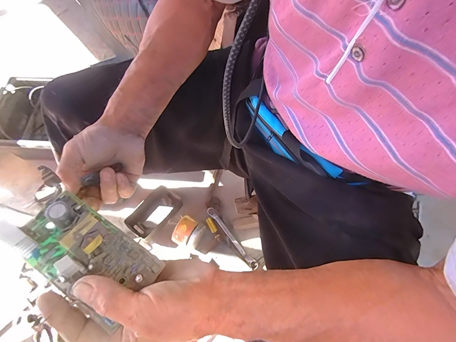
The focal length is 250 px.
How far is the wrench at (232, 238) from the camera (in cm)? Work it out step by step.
Edge pixels: (207, 209), (255, 269)
Physical size across the view ~ 23.2 cm
Apparent size = sqrt((255 - 207)**2 + (269 - 209)**2) = 77 px
Distance from the camera = focal length * physical size / apparent size = 250 * 23.2 / 77 = 75.3 cm
